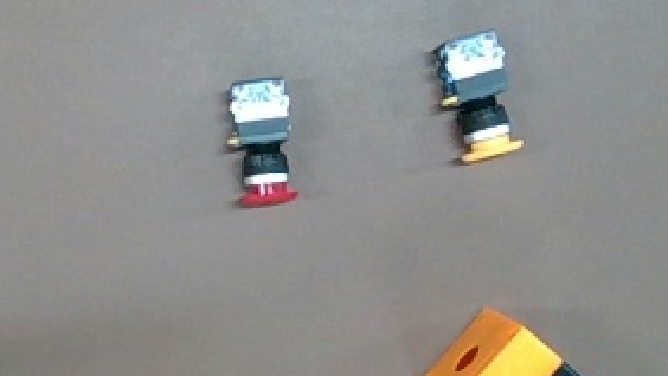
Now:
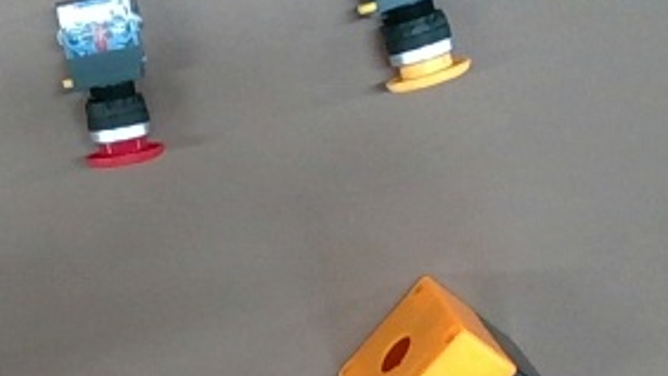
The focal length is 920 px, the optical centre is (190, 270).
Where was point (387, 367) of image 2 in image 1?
[460, 368]
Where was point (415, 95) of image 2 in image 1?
[482, 166]
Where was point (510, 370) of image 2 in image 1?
[557, 361]
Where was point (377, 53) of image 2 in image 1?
[454, 137]
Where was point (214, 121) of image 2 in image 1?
[332, 180]
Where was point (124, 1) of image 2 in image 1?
[280, 84]
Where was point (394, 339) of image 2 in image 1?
[465, 350]
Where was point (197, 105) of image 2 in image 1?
[321, 167]
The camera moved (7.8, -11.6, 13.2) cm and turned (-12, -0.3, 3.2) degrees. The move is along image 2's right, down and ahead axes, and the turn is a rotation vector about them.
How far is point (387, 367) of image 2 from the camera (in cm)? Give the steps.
In image 1: (460, 368)
Lens distortion: small
Corrected for the turn = (460, 368) rotated by (12, 0.3, -3.2) degrees = (465, 159)
Shift in y = 159 − 367 = -208 px
Pixels from centre = 159 − 270 = -111 px
Depth = (focal length × move down − pixels from centre × move ahead) ÷ shift = (920 × (-11.6) − (-111) × 13.2) ÷ (-208) = (-10672 − (-1465.2)) ÷ (-208) = -9206.8 ÷ (-208) = 44.3 cm
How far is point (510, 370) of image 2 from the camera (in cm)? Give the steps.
In image 1: (557, 361)
Lens distortion: small
Corrected for the turn = (557, 361) rotated by (12, 0.3, -3.2) degrees = (563, 147)
Shift in y = 147 − 370 = -223 px
Pixels from centre = 147 − 270 = -123 px
Depth = (focal length × move down − pixels from centre × move ahead) ÷ shift = (920 × (-11.6) − (-123) × 13.2) ÷ (-223) = (-10672 − (-1623.6)) ÷ (-223) = -9048.4 ÷ (-223) = 40.6 cm
